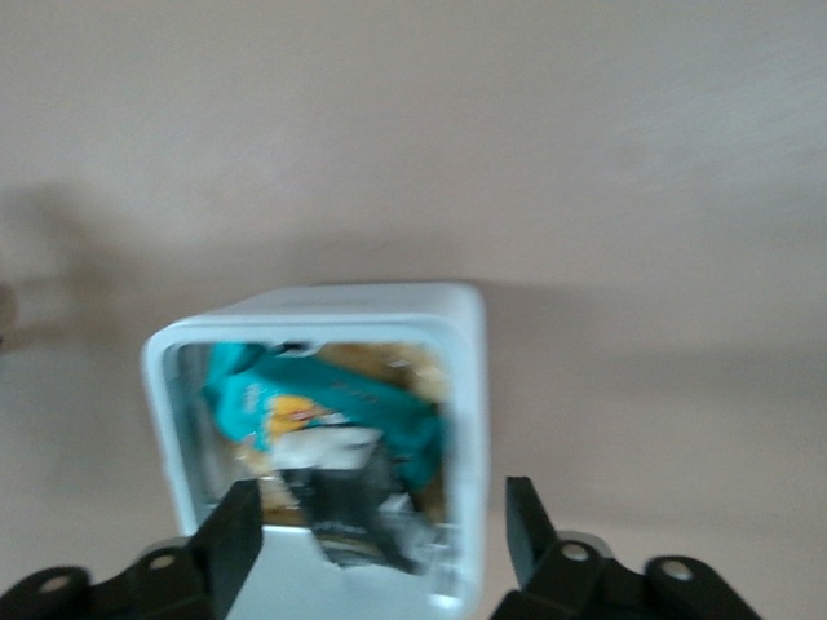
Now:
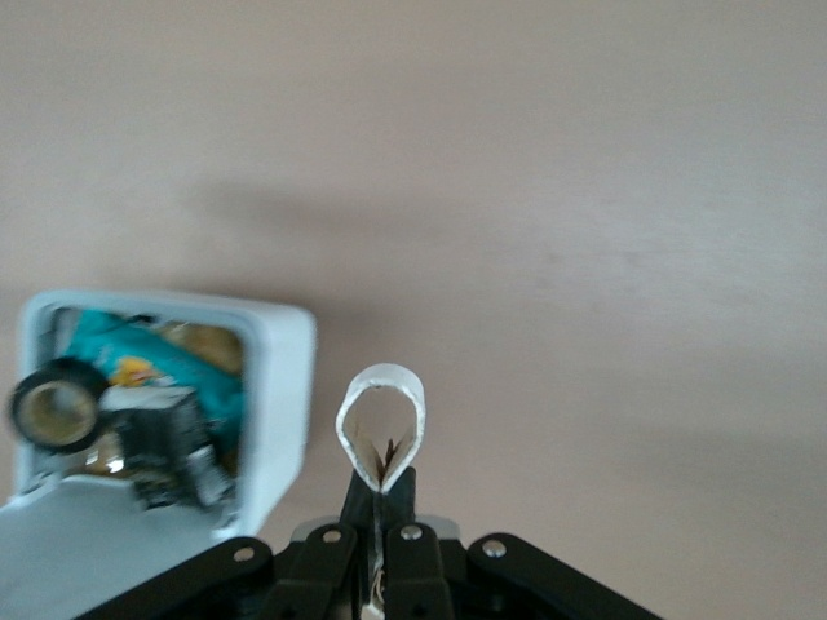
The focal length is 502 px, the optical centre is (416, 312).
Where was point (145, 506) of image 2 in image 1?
[339, 567]
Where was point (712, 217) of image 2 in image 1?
out of view
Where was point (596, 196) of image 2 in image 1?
out of view
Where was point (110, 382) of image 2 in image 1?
[268, 429]
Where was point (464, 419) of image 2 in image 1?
[689, 389]
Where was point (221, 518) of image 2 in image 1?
[438, 576]
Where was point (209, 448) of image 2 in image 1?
[406, 497]
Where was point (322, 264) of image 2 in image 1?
[475, 220]
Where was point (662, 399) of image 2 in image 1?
out of view
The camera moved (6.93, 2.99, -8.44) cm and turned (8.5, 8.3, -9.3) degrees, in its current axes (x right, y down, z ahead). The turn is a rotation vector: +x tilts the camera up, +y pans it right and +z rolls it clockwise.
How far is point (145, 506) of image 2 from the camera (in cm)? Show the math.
Same point in image 1: (339, 567)
Lens distortion: small
With the camera's turn undone = (339, 567) rotated by (-8.5, -8.3, 9.3) degrees = (198, 658)
Parallax in y = 658 - 506 = 152 px
Pixels from centre = 658 - 312 = 346 px
Depth = (focal length · move down - pixels from centre · move ahead) / parallax = (502 · 2.99 - 346 · (-8.44)) / 152 = (1500.98 - (-2920.24)) / 152 = 4421.22 / 152 = 29.1 cm
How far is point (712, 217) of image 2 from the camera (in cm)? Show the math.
Same point in image 1: out of view, so can't triangulate
Estimated depth ≈ 36.1 cm
